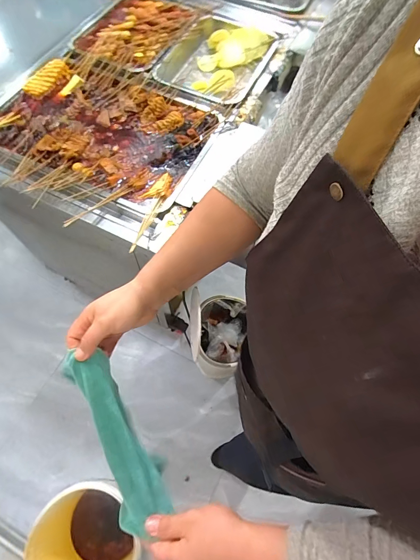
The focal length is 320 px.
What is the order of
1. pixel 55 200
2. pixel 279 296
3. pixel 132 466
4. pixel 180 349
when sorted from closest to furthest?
1. pixel 279 296
2. pixel 132 466
3. pixel 55 200
4. pixel 180 349

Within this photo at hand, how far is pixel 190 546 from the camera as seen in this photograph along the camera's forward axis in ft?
1.152

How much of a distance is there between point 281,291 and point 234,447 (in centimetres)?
99.3

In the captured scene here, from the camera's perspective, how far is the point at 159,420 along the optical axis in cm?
129.3

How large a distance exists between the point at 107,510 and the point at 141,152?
4.100 feet

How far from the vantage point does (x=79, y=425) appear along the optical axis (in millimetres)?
1298

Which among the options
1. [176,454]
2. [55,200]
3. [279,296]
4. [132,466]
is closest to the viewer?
[279,296]

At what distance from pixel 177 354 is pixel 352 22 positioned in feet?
4.382

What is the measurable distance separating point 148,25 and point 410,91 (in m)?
1.153

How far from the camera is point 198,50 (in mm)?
1115

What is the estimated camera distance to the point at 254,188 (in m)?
0.401

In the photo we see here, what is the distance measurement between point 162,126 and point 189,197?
0.278 metres

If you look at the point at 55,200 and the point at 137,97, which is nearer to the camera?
the point at 55,200

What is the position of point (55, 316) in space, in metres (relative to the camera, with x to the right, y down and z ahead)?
(-0.768, 0.184, 1.569)

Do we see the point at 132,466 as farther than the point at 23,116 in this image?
No

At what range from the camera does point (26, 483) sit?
1184mm

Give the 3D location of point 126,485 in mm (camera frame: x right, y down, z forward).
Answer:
(-103, 254, 389)

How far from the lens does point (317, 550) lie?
0.307 metres

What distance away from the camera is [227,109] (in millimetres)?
890

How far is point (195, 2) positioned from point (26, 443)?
1759 mm

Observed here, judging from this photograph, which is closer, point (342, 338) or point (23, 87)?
point (342, 338)

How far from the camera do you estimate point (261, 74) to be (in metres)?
0.988

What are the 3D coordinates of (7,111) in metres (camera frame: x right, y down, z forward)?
(-0.565, -0.470, 0.879)
